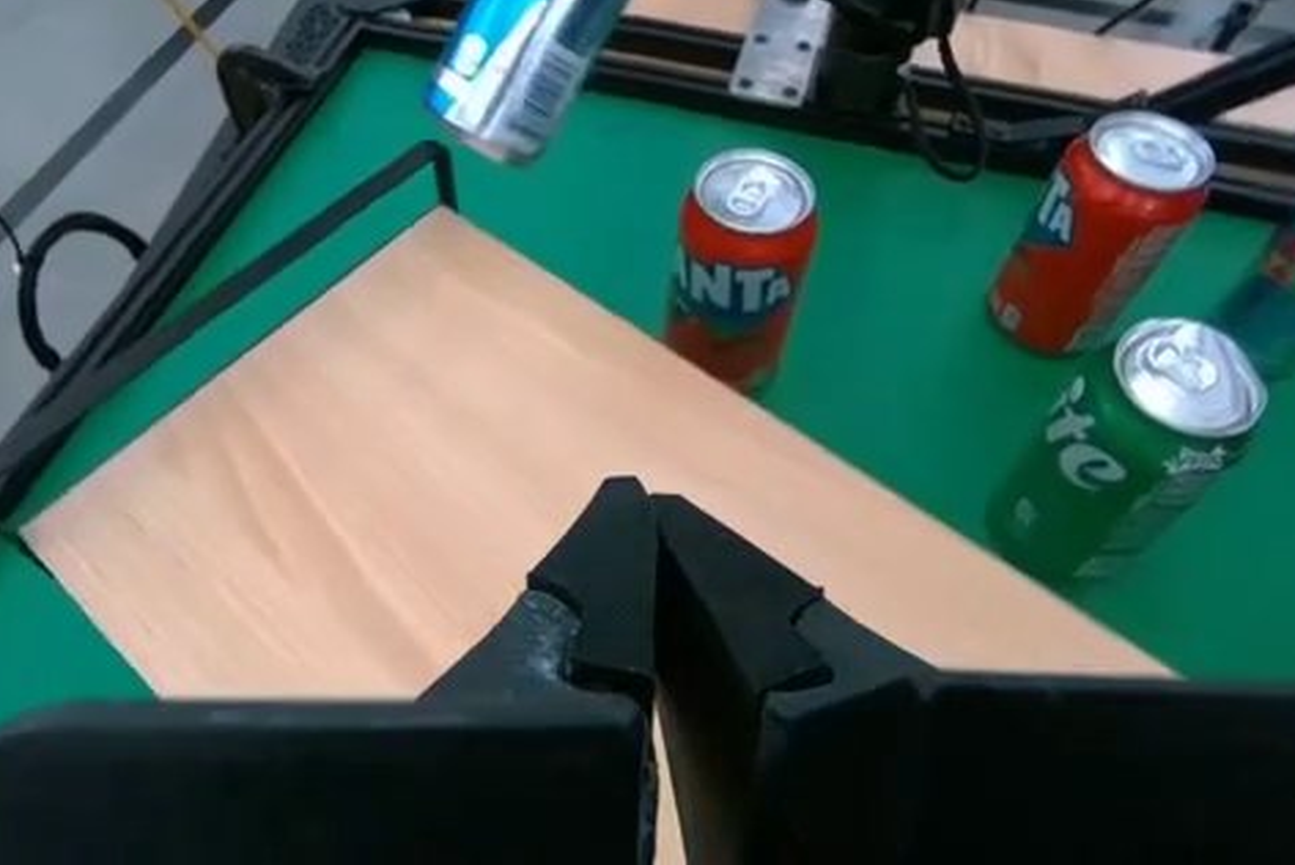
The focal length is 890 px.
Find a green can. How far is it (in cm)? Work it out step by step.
Pixel: (1153, 416)
Endpoints: (1065, 391), (1178, 511)
Size in pixels = √((1178 − 1065)² + (511 − 391)²) = 165 px
Real size ≈ 6.3 cm
Depth = focal length × real size / size in pixels = 890 × 6.3 / 165 = 34.0 cm
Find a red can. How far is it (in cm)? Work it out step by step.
Pixel: (750, 223)
Endpoints: (678, 248), (799, 283)
Size in pixels = √((799 − 678)² + (283 − 248)²) = 126 px
Real size ≈ 5.9 cm
Depth = focal length × real size / size in pixels = 890 × 5.9 / 126 = 41.7 cm
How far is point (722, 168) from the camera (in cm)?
41.0
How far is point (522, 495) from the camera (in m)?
0.289
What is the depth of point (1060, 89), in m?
0.628
